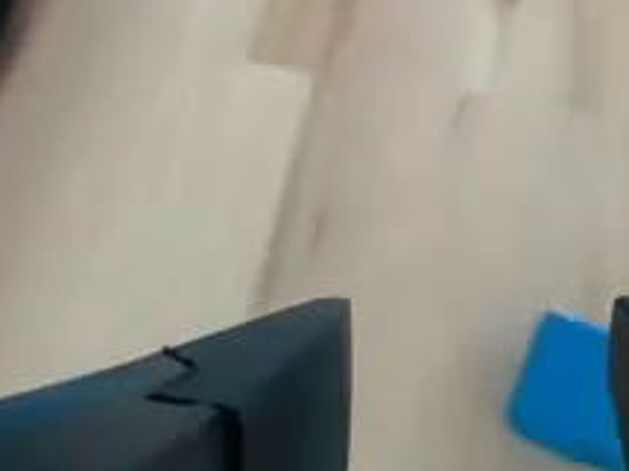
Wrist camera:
> How far from the camera would you say the spot at pixel (522,92) is, in millimetres? A rough figure will do.
The picture puts the spot at pixel (522,92) at a depth of 288mm.
> How far from the camera would you say the spot at pixel (305,165) is, in millimetres? A rough figure will do.
The picture puts the spot at pixel (305,165) at a depth of 278mm.
> How far from the camera would you say the spot at pixel (27,206) is, in millimetres? A rough figure will do.
The picture puts the spot at pixel (27,206) at a depth of 272mm.
> How far from the camera would you say the spot at pixel (542,273) is, in millimetres? A rough figure will do.
The picture puts the spot at pixel (542,273) at a depth of 267mm.
> How far from the camera would you say the spot at pixel (89,261) is, in millimetres? A rough figure will do.
The picture puts the spot at pixel (89,261) at a depth of 266mm.
> How far from the camera would you say the spot at pixel (19,454) is, in millimetres? A rough figure will do.
The picture puts the spot at pixel (19,454) at a depth of 56mm.
